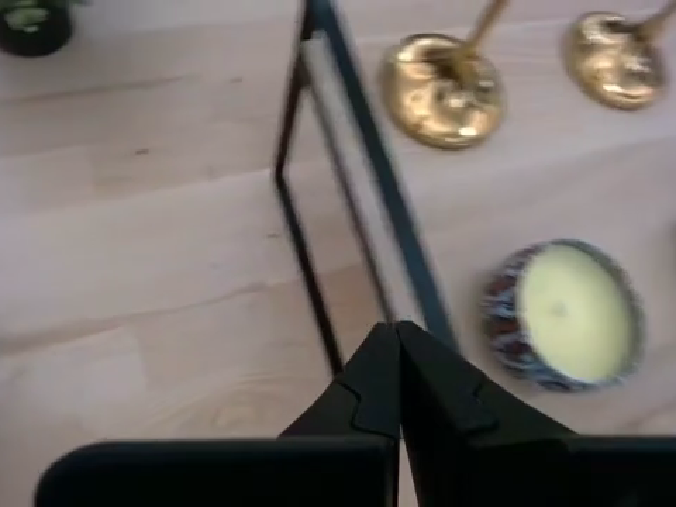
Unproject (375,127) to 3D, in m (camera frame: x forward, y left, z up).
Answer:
(0.183, -0.015, 0.051)

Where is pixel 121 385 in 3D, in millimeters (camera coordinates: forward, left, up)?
(305, 144, -88)

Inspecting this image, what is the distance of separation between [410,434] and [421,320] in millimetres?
84

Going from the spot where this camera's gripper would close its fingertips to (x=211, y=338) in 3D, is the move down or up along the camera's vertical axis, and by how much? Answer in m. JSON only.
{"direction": "down", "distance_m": 0.040}

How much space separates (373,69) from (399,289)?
11.5 centimetres

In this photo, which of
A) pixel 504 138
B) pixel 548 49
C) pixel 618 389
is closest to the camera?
pixel 504 138

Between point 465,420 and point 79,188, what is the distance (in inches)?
13.94

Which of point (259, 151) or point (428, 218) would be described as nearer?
point (428, 218)

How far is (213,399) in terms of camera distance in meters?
0.312

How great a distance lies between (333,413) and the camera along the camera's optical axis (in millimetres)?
64

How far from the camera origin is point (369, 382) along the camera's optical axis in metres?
0.074

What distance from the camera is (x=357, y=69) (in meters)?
0.191

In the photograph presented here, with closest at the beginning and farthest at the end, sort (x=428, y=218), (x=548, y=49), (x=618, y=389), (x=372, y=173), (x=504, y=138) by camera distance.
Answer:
(x=372, y=173), (x=428, y=218), (x=504, y=138), (x=548, y=49), (x=618, y=389)

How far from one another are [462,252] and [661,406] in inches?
11.65

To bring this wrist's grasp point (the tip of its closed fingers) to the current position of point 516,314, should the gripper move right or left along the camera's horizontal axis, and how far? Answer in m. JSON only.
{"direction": "right", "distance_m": 0.056}

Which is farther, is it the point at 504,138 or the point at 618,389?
the point at 618,389

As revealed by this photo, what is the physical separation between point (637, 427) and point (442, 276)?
284mm

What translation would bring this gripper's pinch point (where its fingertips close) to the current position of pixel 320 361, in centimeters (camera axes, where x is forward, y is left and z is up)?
(22.4, 2.5, -5.9)

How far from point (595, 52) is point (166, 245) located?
30.5cm

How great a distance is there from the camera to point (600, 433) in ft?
1.169

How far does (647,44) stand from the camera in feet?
0.845

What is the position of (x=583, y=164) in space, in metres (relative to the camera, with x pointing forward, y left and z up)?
(0.243, -0.133, 0.048)

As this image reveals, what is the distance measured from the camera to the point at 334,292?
0.350 meters

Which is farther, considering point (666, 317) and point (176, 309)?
point (176, 309)

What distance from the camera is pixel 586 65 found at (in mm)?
257

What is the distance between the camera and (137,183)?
1.140 feet

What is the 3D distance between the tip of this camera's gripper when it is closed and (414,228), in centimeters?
7.4
